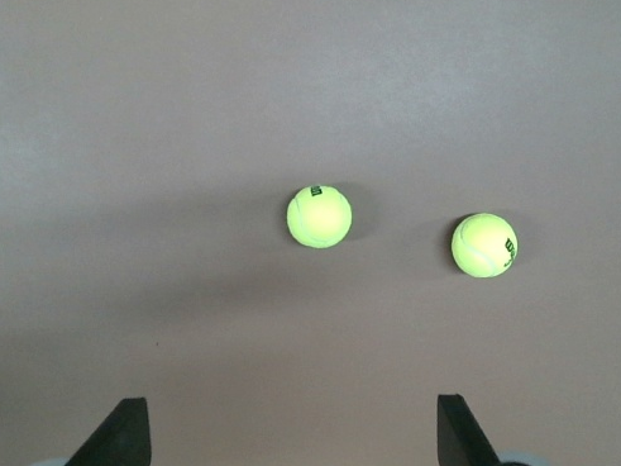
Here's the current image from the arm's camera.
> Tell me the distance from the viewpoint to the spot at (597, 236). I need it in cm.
54.5
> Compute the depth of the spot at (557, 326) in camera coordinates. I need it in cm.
56.8
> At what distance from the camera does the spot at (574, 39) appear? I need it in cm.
50.4
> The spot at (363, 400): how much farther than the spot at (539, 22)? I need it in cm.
9.4
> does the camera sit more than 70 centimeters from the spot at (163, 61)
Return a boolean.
false
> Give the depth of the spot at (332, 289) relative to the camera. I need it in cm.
56.9
